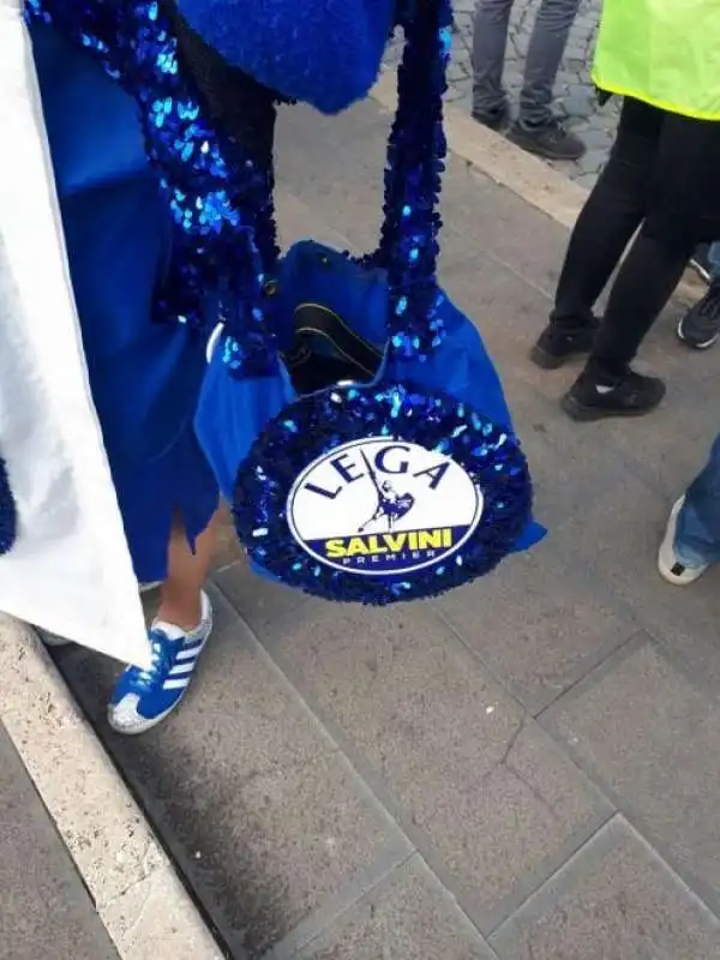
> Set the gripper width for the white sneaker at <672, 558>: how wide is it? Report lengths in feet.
0.3 ft
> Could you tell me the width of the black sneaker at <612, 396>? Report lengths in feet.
0.3 ft
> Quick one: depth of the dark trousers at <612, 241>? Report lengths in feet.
10.0 ft
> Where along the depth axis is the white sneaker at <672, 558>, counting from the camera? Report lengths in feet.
9.4 ft
